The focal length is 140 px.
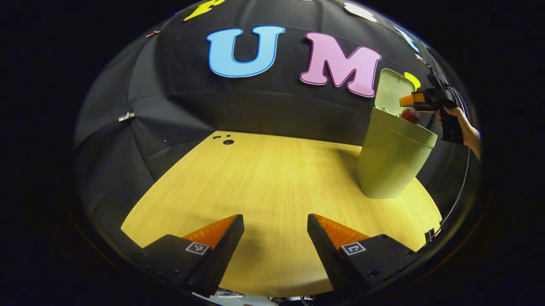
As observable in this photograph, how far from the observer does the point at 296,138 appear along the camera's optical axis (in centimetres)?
71.0

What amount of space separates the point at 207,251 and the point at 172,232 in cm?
26.2

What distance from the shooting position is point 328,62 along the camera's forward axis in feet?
1.262

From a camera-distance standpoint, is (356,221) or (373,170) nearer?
(356,221)

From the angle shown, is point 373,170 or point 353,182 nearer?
point 373,170

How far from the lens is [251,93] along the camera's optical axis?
0.527m

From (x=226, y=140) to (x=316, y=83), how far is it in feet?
1.666

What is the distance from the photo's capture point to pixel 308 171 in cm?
46.3

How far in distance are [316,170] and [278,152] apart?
0.183 metres

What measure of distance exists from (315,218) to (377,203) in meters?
0.351

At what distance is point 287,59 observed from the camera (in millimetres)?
407

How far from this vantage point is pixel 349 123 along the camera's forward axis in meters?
0.572

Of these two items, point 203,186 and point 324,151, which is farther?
point 324,151

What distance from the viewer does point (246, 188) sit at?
37.3 centimetres

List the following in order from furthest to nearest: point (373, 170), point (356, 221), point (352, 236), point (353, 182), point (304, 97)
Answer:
point (304, 97), point (353, 182), point (373, 170), point (356, 221), point (352, 236)

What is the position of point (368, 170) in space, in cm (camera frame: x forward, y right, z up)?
(36.1, 30.9, -5.0)

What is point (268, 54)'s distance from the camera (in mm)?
393

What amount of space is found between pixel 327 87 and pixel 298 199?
0.500 m

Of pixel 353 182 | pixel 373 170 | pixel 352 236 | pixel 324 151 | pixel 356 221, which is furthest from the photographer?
pixel 324 151

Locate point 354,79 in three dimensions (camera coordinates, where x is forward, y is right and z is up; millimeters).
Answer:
(407, 347, 371)

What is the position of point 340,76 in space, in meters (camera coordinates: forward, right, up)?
(0.416, 0.281, 0.376)

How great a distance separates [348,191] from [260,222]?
28.8cm

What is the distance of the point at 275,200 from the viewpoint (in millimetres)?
339
